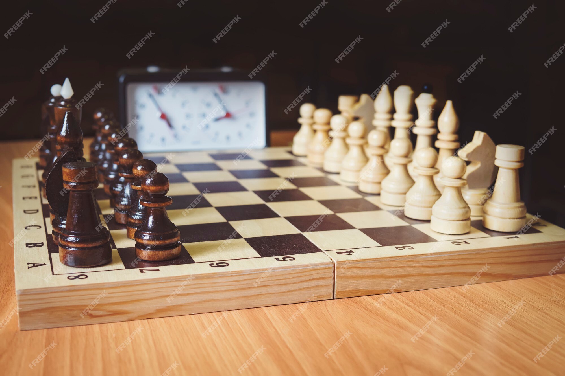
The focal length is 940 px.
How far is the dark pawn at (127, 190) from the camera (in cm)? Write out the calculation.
Opposite edges: (132, 148), (119, 223)
Actual size ≈ 5.1 cm
Size in the image = √((132 - 119)² + (223 - 148)²) = 76 px
Distance = focal length × actual size / size in the image = 940 × 5.1 / 76 = 63.1 cm
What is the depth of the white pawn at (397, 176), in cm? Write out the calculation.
Opposite edges: (407, 138), (391, 205)
Actual size ≈ 5.1 cm
Size in the image = √((407 - 391)² + (205 - 138)²) = 69 px
Distance = focal length × actual size / size in the image = 940 × 5.1 / 69 = 69.5 cm
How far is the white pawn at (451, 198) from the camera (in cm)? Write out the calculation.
Opposite edges: (451, 156), (451, 234)
Actual size ≈ 5.2 cm
Size in the image = 234 - 156 = 78 px
Distance = focal length × actual size / size in the image = 940 × 5.2 / 78 = 62.7 cm
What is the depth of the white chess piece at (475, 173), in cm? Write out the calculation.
Opposite edges: (474, 132), (482, 213)
Actual size ≈ 5.7 cm
Size in the image = √((482 - 474)² + (213 - 132)²) = 81 px
Distance = focal length × actual size / size in the image = 940 × 5.7 / 81 = 66.1 cm
